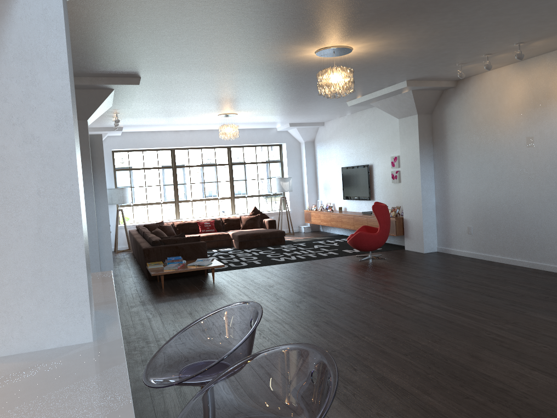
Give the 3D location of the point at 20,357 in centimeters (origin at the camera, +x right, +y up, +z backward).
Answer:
(-106, -61, -199)

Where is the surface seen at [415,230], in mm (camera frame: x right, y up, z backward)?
(2585, -398, -9157)

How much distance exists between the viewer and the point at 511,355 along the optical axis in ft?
12.7

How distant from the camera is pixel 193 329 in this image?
2.14 metres

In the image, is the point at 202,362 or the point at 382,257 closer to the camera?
the point at 202,362

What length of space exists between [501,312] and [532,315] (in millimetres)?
279

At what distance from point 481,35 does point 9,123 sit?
5.14 metres

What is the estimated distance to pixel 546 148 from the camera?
6712mm

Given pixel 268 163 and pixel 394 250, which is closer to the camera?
pixel 394 250

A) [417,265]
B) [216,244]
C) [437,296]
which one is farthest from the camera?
[216,244]

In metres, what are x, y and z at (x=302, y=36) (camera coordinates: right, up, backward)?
(0.25, 1.80, -5.07)

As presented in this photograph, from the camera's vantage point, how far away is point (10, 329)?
202cm

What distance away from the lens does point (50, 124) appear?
2048mm

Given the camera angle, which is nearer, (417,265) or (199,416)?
(199,416)

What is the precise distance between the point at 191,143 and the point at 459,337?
9826 millimetres

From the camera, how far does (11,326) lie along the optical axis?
2023mm

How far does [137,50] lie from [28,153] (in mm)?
3503

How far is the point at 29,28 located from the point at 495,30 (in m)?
4.90

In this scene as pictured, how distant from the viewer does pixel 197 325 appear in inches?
84.4

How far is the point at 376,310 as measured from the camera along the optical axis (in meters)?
5.42

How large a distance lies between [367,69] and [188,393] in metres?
5.08

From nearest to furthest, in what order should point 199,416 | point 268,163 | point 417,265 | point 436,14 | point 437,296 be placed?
point 199,416 < point 436,14 < point 437,296 < point 417,265 < point 268,163

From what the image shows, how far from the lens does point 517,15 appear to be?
4.82 metres
